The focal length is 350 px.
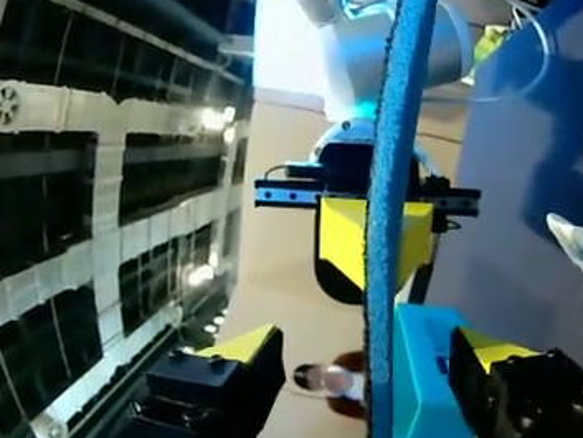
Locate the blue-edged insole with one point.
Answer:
[395, 157]

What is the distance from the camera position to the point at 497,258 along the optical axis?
1.761 feet

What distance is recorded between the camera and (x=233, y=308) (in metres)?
2.745

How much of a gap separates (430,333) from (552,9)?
637 mm

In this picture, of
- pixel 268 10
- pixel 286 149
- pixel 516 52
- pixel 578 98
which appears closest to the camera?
pixel 578 98

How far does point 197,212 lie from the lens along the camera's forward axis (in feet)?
20.655

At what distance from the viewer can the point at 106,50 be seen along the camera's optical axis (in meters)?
3.699

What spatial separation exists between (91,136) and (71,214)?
999mm

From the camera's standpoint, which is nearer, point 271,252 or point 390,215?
point 390,215

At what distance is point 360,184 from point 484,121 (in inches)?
28.38

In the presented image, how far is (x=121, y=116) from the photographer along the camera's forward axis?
4.254 m

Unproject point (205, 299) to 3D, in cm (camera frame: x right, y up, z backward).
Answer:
(-183.1, -167.0, -702.6)

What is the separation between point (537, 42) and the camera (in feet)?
1.518

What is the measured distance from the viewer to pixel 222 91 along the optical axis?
6059mm

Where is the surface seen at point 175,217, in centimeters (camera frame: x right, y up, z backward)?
(-201.2, 0.7, -582.3)

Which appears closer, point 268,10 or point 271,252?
point 268,10

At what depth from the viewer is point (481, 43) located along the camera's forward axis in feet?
4.611

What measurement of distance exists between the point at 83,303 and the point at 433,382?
505.2 centimetres
